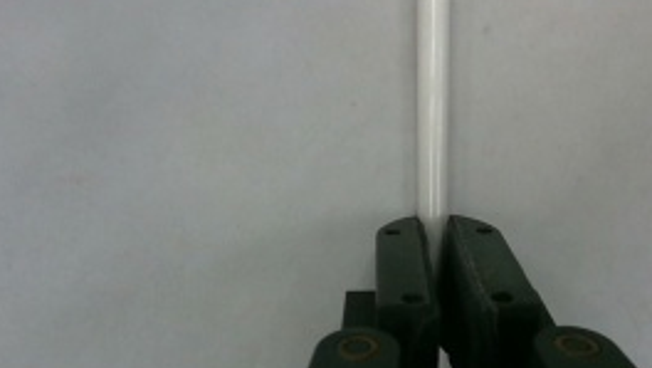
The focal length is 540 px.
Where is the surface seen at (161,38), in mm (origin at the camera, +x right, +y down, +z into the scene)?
(-31, -27, 108)

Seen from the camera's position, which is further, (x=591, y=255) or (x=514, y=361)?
(x=591, y=255)

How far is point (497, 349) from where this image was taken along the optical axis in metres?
0.066

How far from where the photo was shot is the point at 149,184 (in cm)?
10.9

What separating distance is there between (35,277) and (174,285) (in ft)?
0.087

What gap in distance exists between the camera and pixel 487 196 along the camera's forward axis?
0.106 meters

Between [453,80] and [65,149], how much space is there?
76mm

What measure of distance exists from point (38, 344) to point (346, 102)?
0.078m

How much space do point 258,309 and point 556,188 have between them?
6.6cm

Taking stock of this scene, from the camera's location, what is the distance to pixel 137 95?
109 mm

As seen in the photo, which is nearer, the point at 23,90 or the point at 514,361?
the point at 514,361

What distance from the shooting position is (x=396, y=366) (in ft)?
0.196

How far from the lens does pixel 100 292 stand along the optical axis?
0.111 metres

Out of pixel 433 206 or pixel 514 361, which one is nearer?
pixel 514 361

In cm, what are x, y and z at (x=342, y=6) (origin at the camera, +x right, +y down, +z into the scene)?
(0.3, -3.4, 10.6)

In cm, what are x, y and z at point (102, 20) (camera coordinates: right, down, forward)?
(-4.1, -3.0, 10.8)

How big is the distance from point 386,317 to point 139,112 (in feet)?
0.218

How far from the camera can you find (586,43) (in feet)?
0.342

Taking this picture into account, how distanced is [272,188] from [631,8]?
0.263 ft

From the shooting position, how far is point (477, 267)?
76 mm

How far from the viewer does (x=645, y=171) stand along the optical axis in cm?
10.5
